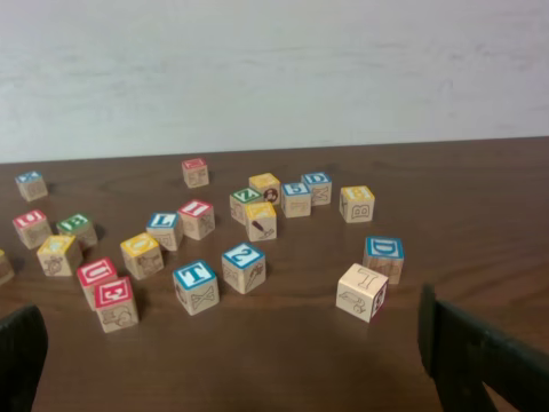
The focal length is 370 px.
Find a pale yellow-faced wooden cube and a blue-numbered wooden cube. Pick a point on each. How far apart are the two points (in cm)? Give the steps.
Pale yellow-faced wooden cube: pixel (58, 252), depth ~ 36.6 cm
Blue-numbered wooden cube: pixel (384, 247), depth ~ 33.5 cm
Difference in the image plane ~ 30.9 cm
Depth difference = 36.6 - 33.5 = 3.1 cm
Distance = sqrt(difference in the image plane**2 + depth difference**2) = sqrt(30.9**2 + 3.1**2) = 31.1 cm
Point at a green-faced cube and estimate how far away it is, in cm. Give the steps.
Position in the image: (77, 224)
Opposite edges: (71, 218), (86, 249)
Size in the image = sqrt((86 - 71)**2 + (249 - 218)**2) = 34 px
Actual size ~ 3.8 cm
Depth = focal length * actual size / size in the image = 370 * 3.8 / 34 = 41.4 cm
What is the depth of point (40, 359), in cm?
9.0
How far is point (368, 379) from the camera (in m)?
0.261
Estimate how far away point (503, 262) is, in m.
0.351
